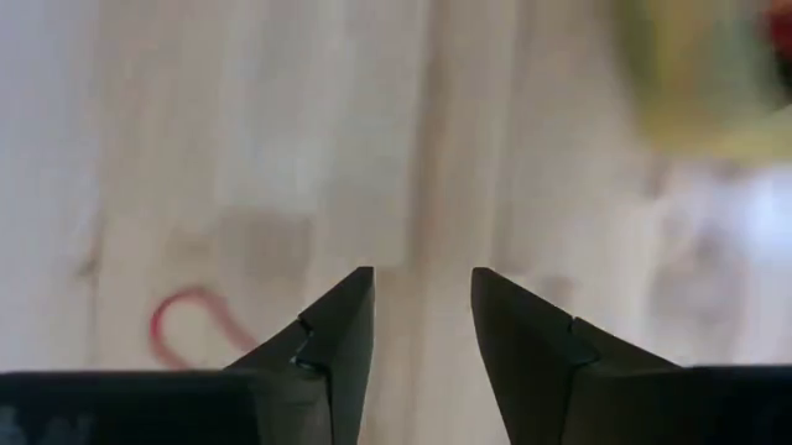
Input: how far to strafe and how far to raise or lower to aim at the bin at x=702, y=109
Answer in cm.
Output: 10.9 cm right, then 4.2 cm up
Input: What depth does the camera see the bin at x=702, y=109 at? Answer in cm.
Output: 15.4 cm
